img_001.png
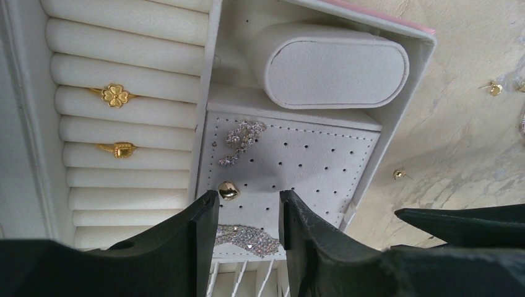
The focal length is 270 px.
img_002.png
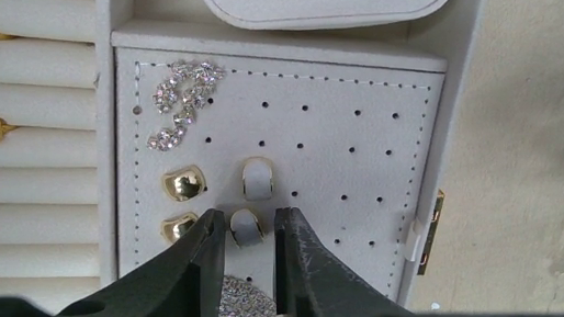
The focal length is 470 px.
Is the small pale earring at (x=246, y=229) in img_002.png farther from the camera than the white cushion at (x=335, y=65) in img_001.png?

Yes

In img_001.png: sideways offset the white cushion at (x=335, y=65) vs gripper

0.038 m to the right

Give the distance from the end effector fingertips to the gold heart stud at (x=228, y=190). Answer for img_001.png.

0.014 m

